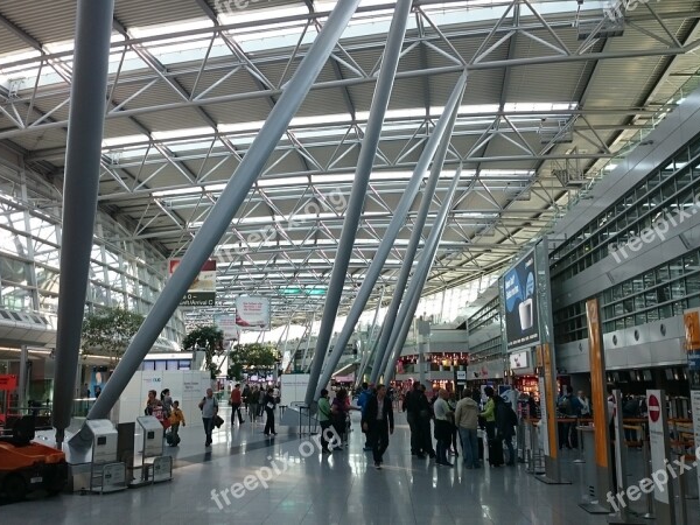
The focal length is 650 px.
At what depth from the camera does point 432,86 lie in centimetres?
2451

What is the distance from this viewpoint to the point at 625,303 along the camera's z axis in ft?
80.2

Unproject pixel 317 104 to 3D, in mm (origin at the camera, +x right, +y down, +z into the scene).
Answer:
(-1259, -6129, 24972)

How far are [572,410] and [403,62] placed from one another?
12.7 metres

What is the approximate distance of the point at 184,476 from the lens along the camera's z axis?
11939mm

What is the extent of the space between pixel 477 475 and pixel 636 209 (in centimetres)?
1412

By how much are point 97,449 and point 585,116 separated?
2387 cm

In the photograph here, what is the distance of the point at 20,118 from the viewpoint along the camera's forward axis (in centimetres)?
2393

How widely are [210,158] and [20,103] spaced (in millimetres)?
9165

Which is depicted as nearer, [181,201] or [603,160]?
[603,160]

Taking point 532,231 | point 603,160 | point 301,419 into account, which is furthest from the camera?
point 532,231

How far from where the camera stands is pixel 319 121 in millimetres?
26646

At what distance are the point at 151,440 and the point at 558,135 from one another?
73.1 ft

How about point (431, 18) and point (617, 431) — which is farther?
point (431, 18)

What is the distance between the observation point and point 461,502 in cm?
956

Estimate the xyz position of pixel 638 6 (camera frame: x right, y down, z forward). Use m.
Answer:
(8.44, -7.51, 19.55)

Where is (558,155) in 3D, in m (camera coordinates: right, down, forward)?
(9.09, -4.68, 29.00)

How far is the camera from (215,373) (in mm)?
39794

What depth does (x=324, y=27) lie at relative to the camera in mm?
13792

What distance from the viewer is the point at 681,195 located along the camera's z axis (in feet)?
63.4

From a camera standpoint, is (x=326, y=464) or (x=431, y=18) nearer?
(x=326, y=464)

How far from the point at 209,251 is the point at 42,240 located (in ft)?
75.6

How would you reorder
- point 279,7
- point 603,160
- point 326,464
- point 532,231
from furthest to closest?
1. point 532,231
2. point 603,160
3. point 279,7
4. point 326,464
